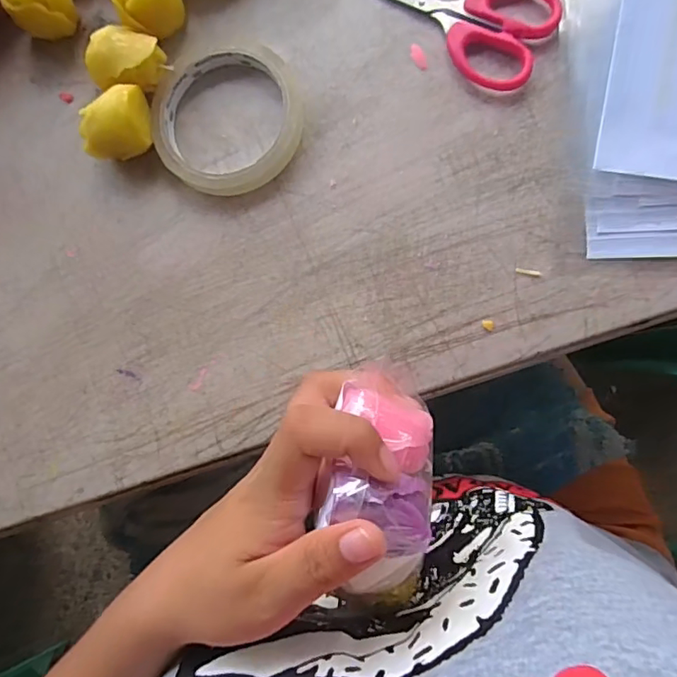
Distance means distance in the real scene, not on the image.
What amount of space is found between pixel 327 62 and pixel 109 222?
0.168 m

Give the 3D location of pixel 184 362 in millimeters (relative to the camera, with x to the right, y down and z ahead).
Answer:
(-94, 15, 324)

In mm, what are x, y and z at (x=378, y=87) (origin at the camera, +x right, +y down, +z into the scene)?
(23, -149, 319)

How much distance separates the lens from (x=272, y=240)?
32.1 cm

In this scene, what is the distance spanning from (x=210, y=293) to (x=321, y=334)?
0.073 meters

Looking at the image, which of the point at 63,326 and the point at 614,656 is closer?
the point at 614,656

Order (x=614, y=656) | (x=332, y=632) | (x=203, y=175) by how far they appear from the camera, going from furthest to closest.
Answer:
(x=203, y=175)
(x=332, y=632)
(x=614, y=656)

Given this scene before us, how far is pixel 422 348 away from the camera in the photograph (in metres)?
0.308

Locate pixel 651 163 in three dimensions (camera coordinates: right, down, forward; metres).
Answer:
(0.167, -0.093, 0.288)

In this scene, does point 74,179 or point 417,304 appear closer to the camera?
point 417,304

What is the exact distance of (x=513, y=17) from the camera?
0.997ft

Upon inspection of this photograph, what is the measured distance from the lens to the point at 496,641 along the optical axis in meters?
0.199

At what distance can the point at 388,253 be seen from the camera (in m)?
0.311

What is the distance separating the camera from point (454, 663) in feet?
0.640

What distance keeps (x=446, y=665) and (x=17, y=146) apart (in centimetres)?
38.4

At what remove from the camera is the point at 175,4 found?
1.068 ft

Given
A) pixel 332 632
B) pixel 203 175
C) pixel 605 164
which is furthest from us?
pixel 203 175

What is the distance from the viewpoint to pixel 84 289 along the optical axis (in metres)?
0.337

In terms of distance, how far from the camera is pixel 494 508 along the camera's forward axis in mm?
292

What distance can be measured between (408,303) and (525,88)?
139 millimetres

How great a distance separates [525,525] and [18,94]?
0.408 meters

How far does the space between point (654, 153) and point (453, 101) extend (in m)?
0.111

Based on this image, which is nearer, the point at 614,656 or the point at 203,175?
the point at 614,656
